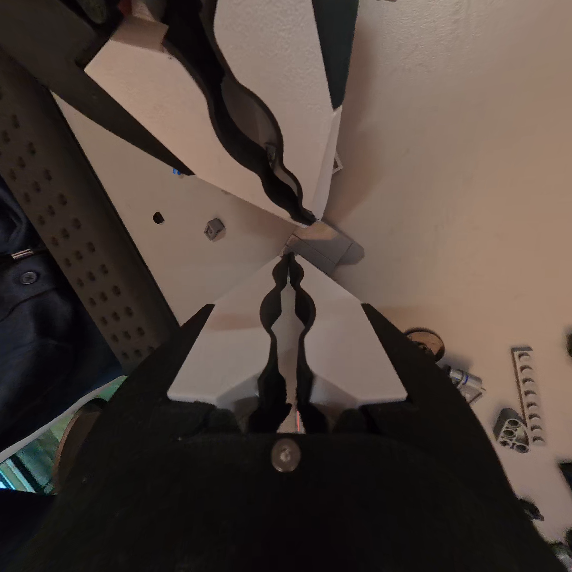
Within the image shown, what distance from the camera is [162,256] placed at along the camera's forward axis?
220 mm

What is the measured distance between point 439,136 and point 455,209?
0.035 m

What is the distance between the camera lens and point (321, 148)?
0.089 meters

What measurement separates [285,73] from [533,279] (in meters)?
0.142

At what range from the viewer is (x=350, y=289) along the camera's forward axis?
16.1 centimetres

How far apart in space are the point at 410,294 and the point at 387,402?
0.325 feet

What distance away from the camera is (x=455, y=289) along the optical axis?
0.446 feet

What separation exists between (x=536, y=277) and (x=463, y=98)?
9.0cm

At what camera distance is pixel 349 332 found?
83 mm

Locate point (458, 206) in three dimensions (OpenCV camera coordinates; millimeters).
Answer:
(85, -39, 122)

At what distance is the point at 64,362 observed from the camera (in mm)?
270

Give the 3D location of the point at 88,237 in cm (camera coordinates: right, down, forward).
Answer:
(-16.9, -4.2, 21.9)

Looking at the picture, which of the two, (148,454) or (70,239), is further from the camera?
(70,239)

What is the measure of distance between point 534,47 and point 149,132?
146mm

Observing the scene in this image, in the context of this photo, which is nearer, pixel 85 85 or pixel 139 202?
pixel 85 85

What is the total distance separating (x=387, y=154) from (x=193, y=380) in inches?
5.21

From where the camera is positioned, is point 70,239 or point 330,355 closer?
point 330,355

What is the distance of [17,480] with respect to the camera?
319.8 centimetres

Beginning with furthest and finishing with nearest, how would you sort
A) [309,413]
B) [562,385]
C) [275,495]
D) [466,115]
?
[309,413]
[562,385]
[466,115]
[275,495]

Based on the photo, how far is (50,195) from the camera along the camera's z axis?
0.713 feet

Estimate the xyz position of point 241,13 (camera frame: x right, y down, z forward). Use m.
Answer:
(-0.010, -0.064, 0.058)

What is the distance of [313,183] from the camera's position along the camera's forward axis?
0.104 m

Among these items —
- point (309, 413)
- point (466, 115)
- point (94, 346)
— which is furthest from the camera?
point (94, 346)
